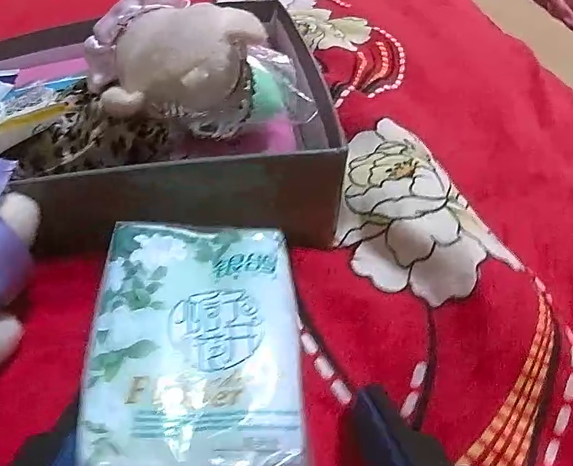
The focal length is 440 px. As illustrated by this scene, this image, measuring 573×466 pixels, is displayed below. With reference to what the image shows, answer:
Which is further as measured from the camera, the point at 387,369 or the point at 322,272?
the point at 322,272

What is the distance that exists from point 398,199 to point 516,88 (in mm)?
205

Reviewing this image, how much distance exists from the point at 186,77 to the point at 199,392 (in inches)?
3.69

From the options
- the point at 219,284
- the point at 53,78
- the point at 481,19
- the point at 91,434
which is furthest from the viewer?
the point at 481,19

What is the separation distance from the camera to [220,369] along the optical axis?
0.098m

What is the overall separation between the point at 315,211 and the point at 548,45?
1.594 feet

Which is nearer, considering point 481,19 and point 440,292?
point 440,292

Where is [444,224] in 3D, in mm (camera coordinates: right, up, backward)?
(54, 4, -143)

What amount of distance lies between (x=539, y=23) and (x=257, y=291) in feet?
2.144

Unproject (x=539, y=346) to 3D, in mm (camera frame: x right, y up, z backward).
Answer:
(72, -29, -106)

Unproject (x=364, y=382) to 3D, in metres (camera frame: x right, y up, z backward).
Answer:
(0.023, -0.042, -0.121)

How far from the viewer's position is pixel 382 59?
0.953 ft

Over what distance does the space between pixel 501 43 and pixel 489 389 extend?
371 millimetres

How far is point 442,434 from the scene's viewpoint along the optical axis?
0.103 metres

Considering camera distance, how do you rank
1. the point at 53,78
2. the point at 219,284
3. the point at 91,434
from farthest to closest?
the point at 53,78
the point at 219,284
the point at 91,434

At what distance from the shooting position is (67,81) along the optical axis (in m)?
0.267

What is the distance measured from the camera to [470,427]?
10.0 centimetres

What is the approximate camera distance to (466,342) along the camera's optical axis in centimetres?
11.7

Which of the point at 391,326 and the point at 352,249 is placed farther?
the point at 352,249

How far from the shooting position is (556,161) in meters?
0.220

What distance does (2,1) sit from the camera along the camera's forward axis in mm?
455

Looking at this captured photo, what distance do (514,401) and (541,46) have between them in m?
0.489

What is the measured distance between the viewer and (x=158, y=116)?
14.0cm
